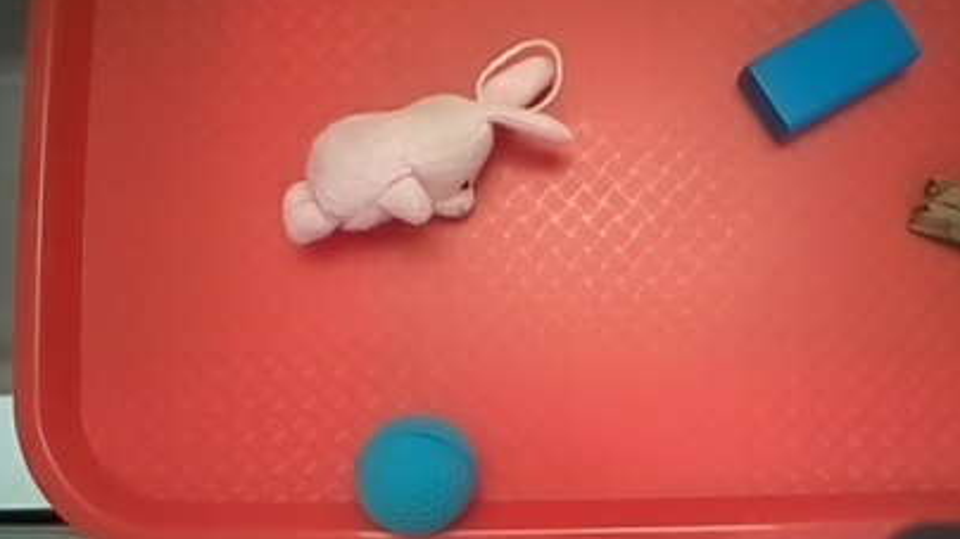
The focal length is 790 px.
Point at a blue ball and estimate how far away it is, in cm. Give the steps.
Pixel: (417, 468)
Edge pixels: (357, 477), (476, 477)
Apparent span = 476 - 357 = 119 px
True span ≈ 3.9 cm
Distance from the camera = focal length * true span / apparent span = 790 * 3.9 / 119 = 25.9 cm
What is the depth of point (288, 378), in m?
0.280
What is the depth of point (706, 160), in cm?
28.9
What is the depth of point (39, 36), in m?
0.271
